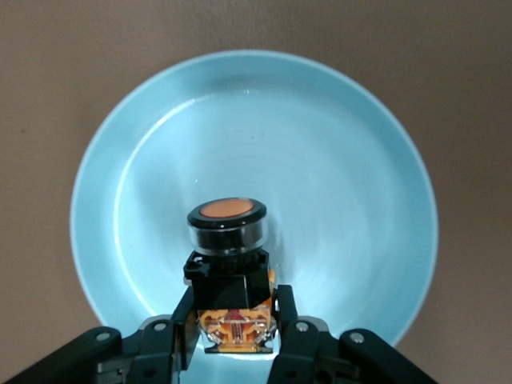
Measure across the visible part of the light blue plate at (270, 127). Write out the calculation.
Real size ≈ 18.0 cm
Opposite edges: (74, 190), (433, 200)
Size in pixels = √((433 - 74)² + (200 - 190)²) = 359 px
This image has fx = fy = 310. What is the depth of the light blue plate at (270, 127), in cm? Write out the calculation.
Distance = focal length · real size / size in pixels = 310 · 18.0 / 359 = 15.5 cm
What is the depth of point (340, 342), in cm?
11.3
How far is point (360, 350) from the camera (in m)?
0.10
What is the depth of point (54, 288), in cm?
19.2
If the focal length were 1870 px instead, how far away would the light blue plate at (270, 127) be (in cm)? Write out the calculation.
Distance = focal length · real size / size in pixels = 1870 · 18.0 / 359 = 93.8 cm
